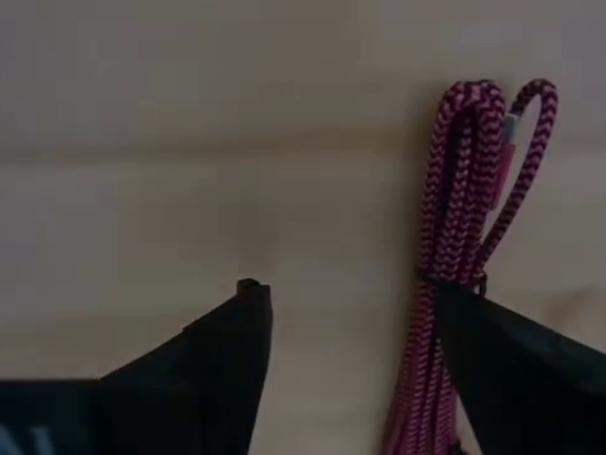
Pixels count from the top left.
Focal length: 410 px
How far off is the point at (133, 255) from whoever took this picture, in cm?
roughly 12.4 centimeters
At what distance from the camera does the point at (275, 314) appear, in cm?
roughly 13.3 centimeters
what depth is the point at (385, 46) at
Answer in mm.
roughly 101 millimeters
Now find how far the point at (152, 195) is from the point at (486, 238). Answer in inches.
roughly 3.7 inches
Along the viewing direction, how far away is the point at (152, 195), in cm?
roughly 11.6 centimeters
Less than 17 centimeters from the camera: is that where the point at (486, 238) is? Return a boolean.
true
